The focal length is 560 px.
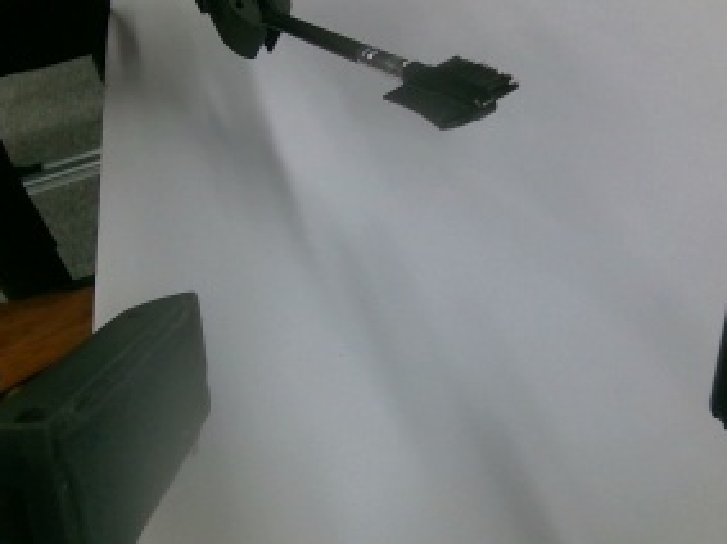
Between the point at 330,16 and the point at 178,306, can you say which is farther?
the point at 330,16

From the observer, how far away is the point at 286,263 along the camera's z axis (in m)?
0.235

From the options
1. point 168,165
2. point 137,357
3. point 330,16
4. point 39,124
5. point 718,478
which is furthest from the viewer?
point 39,124

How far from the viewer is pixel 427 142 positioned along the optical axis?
0.265 m

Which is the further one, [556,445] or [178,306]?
[556,445]

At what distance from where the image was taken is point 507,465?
0.173 meters

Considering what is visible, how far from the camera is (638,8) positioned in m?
0.304

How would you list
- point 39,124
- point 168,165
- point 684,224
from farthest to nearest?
point 39,124, point 168,165, point 684,224

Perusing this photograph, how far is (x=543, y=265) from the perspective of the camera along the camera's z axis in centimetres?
21.5

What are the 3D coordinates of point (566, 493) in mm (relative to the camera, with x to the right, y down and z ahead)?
(62, 68, 165)

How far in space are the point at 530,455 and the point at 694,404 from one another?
5.7 centimetres

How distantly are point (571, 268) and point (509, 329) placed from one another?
0.037m

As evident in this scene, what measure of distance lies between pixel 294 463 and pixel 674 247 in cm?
16.4

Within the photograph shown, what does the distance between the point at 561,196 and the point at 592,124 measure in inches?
1.94

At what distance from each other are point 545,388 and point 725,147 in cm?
14.7

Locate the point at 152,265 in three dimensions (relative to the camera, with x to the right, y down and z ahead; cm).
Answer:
(-8.9, -0.3, 24.6)

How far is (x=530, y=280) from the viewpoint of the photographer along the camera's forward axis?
0.211 m

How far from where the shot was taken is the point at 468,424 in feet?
0.600

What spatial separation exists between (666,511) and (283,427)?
0.124m

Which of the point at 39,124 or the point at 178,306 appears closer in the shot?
the point at 178,306

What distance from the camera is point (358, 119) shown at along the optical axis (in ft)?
0.925

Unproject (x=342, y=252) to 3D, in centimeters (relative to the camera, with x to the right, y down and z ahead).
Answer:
(-0.8, -0.8, 23.4)

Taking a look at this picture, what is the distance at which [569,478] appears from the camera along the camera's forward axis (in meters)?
0.167
